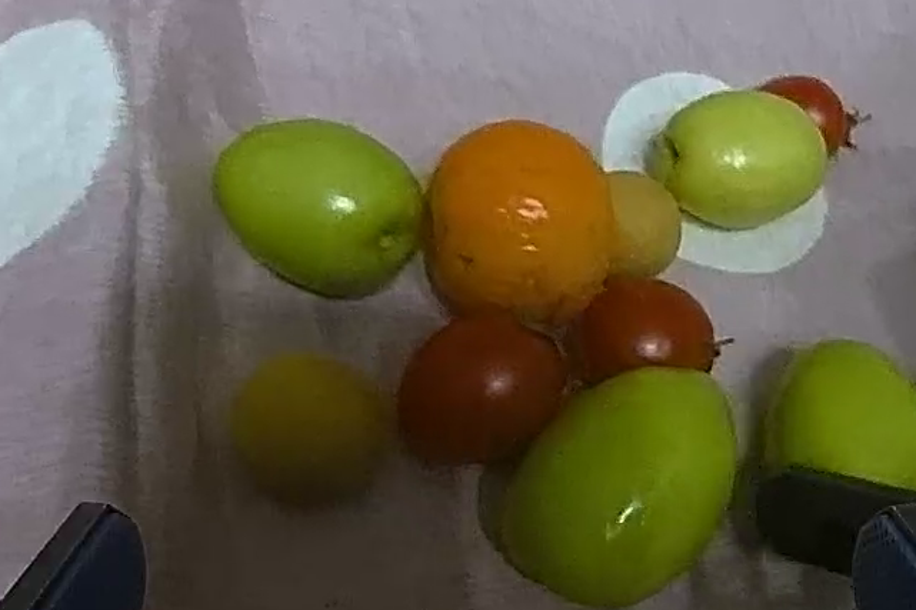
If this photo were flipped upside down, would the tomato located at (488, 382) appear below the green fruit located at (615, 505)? yes
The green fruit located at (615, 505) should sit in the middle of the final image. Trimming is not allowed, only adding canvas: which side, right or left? right
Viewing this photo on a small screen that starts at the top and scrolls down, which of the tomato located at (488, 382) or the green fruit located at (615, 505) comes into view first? the tomato
